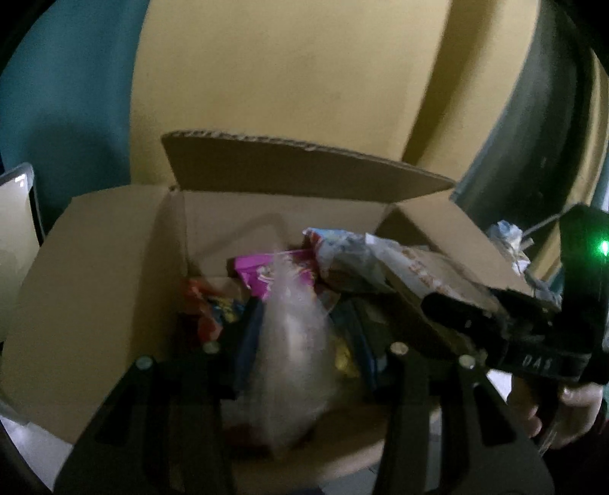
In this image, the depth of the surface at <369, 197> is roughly 26.6 cm.
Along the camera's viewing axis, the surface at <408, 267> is 15.5 cm out.
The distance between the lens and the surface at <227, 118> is 17.2 cm.
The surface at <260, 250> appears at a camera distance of 27.7 cm.
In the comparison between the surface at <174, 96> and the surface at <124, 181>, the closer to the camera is the surface at <174, 96>.
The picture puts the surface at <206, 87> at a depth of 14.6 cm.
